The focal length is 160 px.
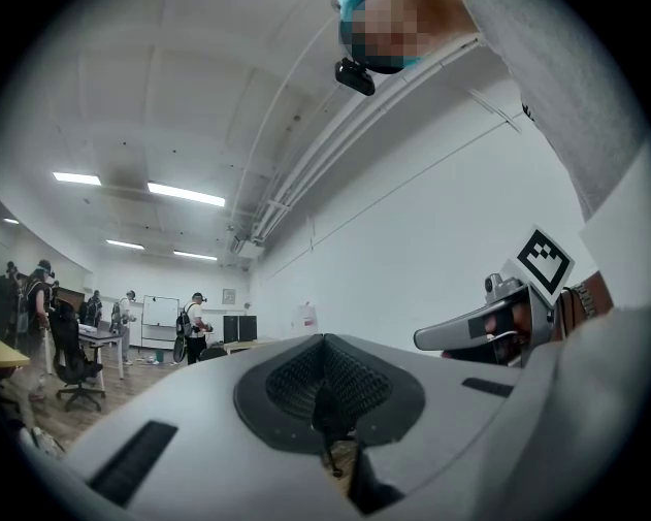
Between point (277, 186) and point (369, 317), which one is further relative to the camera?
point (277, 186)

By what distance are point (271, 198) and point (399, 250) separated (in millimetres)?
2441

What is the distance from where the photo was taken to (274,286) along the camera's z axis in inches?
127.68

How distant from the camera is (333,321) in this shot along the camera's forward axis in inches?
66.56

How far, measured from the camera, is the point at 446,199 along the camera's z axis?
3.027 feet

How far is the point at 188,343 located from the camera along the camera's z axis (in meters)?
2.02

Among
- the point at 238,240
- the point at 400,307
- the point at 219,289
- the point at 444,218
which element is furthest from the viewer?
the point at 219,289

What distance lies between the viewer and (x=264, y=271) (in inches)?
155.88

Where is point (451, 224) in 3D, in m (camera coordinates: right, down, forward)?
(0.868, -0.247, 0.892)

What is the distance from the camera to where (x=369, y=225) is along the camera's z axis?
1.48 meters

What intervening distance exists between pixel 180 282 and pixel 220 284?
1388mm

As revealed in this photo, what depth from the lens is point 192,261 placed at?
438.3 centimetres

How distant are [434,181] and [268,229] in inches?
101.89

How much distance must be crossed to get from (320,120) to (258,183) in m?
1.64

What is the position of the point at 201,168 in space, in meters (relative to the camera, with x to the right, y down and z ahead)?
(-2.192, -1.639, 2.065)

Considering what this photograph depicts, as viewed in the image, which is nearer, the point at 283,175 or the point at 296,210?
the point at 283,175

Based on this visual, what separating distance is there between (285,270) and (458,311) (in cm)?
265.6

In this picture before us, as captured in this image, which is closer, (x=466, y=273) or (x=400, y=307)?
(x=466, y=273)

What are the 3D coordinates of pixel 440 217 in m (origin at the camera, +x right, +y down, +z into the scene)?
(0.828, -0.312, 0.959)

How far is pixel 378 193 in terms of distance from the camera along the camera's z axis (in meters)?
1.43

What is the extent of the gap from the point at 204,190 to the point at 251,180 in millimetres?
1031

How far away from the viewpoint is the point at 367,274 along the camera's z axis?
1.42 m

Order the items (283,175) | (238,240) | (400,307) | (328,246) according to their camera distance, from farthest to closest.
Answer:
(238,240)
(283,175)
(328,246)
(400,307)
